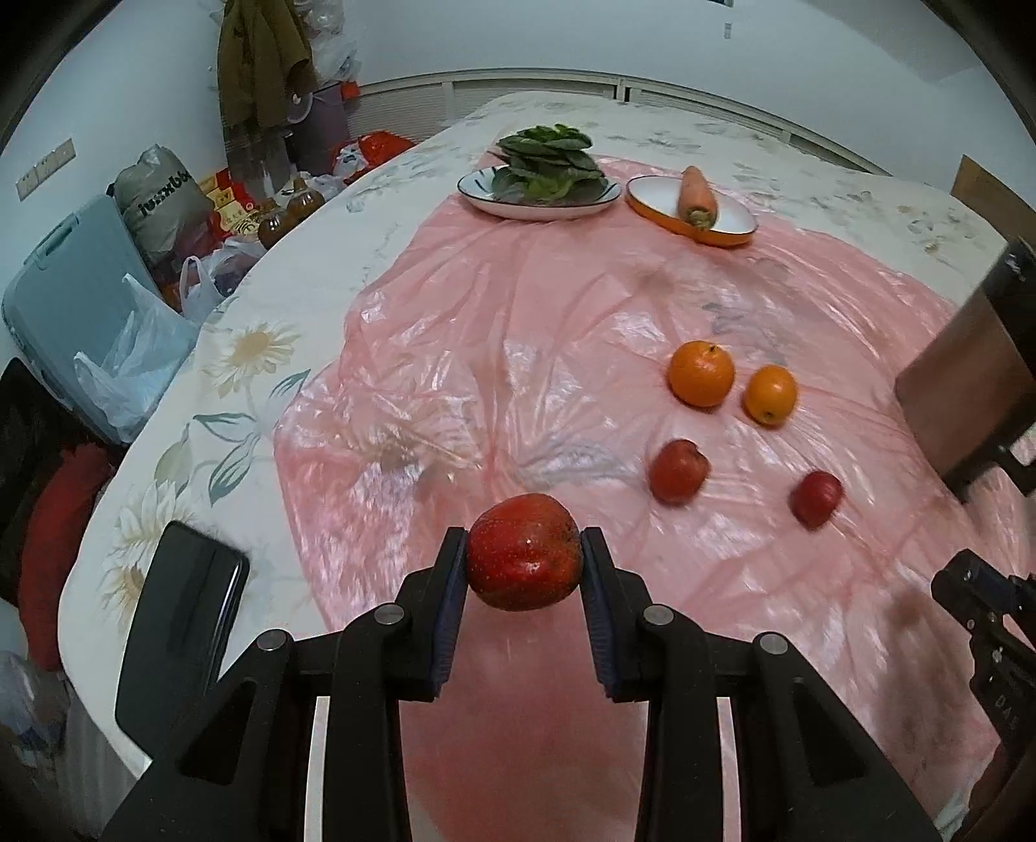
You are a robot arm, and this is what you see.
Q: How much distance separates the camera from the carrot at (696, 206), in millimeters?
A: 346 millimeters
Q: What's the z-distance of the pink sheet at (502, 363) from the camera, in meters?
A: 0.245 meters
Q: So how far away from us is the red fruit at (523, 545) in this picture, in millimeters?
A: 99 millimeters
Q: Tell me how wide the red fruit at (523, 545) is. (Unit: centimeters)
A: 3.0 centimeters
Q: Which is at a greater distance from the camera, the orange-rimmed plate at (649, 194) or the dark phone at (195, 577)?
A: The orange-rimmed plate
